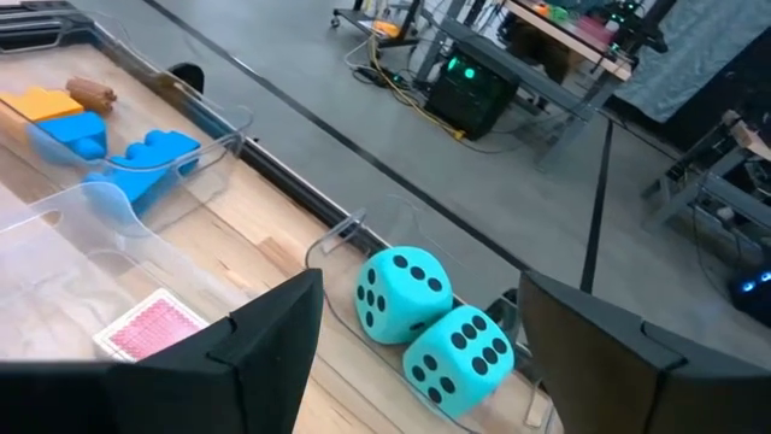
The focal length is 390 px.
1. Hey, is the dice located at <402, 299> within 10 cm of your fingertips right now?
No
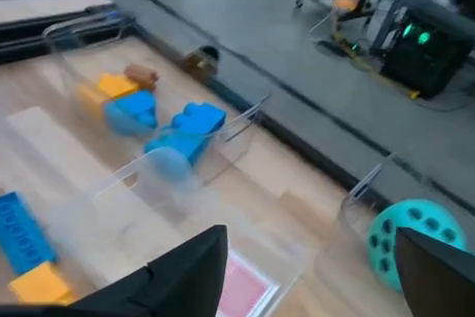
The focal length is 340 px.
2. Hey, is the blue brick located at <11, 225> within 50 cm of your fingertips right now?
Yes
